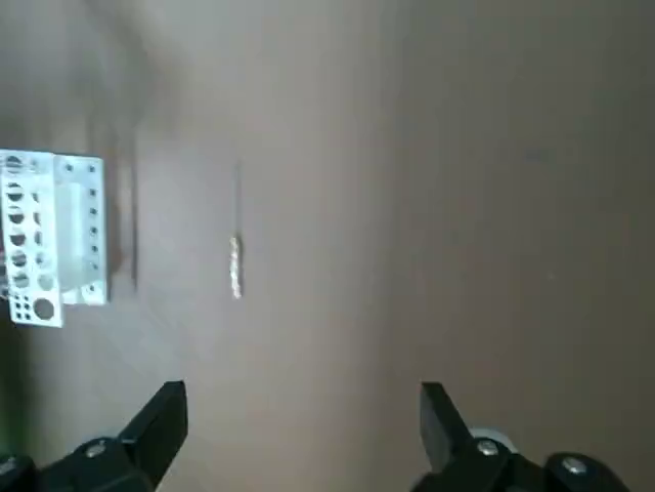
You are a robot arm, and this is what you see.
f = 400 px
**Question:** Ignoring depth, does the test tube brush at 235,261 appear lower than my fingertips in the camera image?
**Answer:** no

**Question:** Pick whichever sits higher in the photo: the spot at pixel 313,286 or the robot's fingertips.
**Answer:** the spot at pixel 313,286

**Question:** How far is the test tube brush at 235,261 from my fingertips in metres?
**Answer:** 0.443 m

